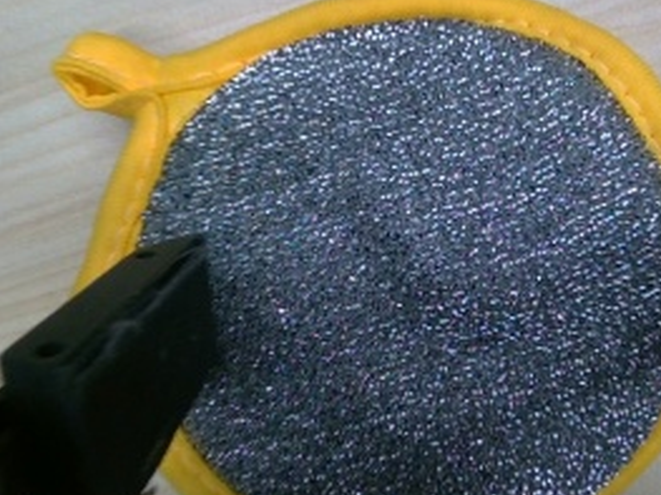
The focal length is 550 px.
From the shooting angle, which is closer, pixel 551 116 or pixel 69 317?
pixel 69 317

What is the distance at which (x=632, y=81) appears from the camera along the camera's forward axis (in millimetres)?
99

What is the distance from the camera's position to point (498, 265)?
0.327ft

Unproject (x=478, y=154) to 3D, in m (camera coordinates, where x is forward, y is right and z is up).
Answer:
(0.099, 0.028, 0.017)

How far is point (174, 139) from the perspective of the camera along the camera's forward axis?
0.112 meters

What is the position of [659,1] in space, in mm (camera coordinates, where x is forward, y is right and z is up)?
(120, 79, 60)

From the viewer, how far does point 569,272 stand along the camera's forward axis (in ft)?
0.321

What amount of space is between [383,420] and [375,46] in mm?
71

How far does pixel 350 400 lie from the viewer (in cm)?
10.6

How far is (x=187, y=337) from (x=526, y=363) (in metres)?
0.061

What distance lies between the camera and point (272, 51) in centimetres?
10.7

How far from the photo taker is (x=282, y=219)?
106mm

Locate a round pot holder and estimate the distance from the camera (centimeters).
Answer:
[415,219], 10.1 centimeters

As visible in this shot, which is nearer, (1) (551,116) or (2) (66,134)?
(1) (551,116)

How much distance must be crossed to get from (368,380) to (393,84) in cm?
5.6

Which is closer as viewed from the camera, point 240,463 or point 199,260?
point 199,260

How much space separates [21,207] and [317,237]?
0.084 m

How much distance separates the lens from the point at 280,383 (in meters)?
0.108
